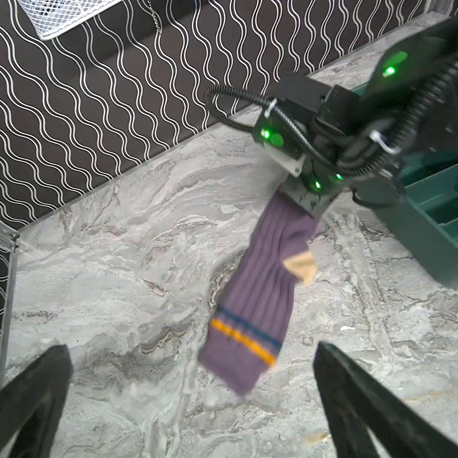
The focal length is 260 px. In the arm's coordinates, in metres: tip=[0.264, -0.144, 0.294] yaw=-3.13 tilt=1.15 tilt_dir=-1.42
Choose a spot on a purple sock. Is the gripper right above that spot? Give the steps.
Purple sock: at (261, 285)
Spot straight below the gripper: (262, 410)
Gap right in the picture ~ 0.023 m
Gap up in the picture ~ 0.128 m
Picture right, in the arm's axes = (cos(yaw), sin(yaw)) = (cos(-3.13), sin(-3.13)) = (-1.000, -0.012)
Picture up, in the arm's axes = (-sin(yaw), cos(yaw)) = (0.012, -1.000)
Move = gap right * picture right + gap up * picture up = 0.023 * (-1.000, -0.012) + 0.128 * (0.012, -1.000) = (-0.021, -0.128) m
New position = tip + move = (0.264, -0.144) + (-0.021, -0.128) = (0.243, -0.272) m
Length of the move = sqrt((-0.021)**2 + (-0.128)**2) = 0.130 m
Lined up (within 0.02 m)? 0.130 >= 0.02, so no
